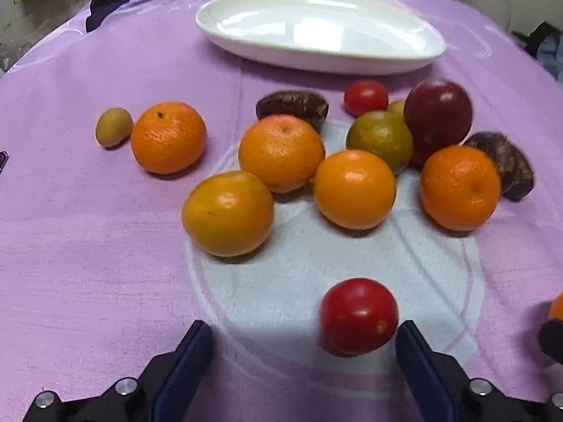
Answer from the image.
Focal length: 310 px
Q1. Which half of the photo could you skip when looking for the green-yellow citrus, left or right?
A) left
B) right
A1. A) left

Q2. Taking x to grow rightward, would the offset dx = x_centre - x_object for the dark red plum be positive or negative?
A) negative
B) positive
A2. A) negative

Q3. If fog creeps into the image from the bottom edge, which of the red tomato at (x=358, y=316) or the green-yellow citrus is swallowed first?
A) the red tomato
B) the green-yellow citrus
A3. A) the red tomato

